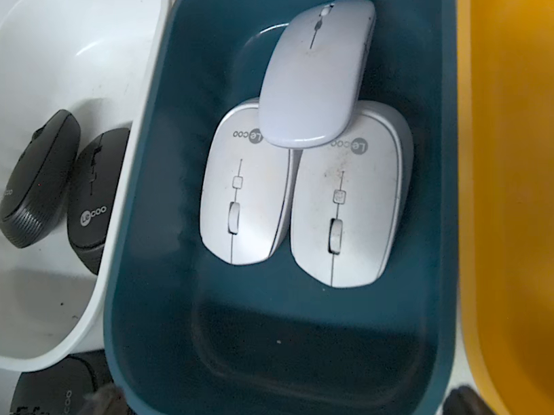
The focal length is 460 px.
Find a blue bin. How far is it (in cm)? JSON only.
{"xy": [290, 370], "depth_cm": 24.4}
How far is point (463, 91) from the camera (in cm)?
19.5
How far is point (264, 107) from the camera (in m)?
0.256
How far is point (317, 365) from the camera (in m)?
0.241
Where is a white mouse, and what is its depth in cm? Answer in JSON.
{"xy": [354, 175], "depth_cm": 23.7}
